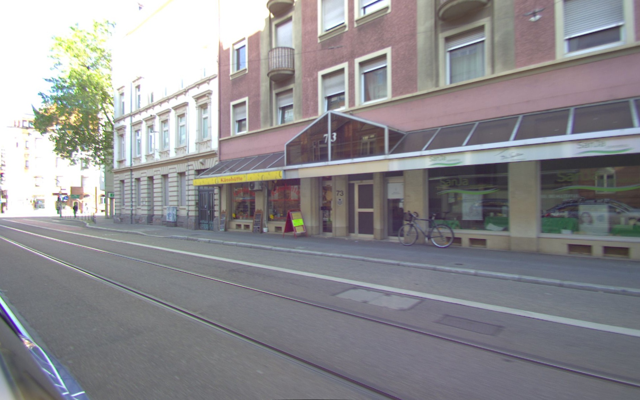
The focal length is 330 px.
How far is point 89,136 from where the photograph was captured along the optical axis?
3289 centimetres

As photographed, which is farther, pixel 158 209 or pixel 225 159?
pixel 158 209

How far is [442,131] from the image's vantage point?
1015cm

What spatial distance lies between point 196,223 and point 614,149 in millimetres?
18921

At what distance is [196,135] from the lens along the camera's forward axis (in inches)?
782

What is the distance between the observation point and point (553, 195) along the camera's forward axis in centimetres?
877

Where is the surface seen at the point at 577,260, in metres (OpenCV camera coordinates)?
(6.10, 1.39, 7.72)

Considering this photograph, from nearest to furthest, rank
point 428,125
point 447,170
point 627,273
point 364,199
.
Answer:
1. point 627,273
2. point 428,125
3. point 364,199
4. point 447,170

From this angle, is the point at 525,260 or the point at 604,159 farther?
the point at 604,159

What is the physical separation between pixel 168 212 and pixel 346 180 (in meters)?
13.6

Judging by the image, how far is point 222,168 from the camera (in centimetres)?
1690

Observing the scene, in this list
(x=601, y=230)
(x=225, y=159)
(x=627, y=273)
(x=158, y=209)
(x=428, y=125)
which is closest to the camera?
(x=627, y=273)

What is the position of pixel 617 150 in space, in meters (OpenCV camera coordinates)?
(6.08, -0.95, 6.68)

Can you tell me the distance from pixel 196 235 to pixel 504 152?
13.0 metres

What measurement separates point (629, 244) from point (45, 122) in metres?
39.2

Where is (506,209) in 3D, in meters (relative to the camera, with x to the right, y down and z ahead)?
(6.37, 0.33, 11.07)

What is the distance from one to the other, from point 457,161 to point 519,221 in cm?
243

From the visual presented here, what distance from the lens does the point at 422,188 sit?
35.6 ft

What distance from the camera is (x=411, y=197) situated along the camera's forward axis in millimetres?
11085

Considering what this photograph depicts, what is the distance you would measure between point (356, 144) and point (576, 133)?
6.87 metres

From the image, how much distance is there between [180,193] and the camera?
21.8 metres

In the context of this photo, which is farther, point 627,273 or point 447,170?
point 447,170

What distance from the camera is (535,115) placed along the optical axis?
28.5ft
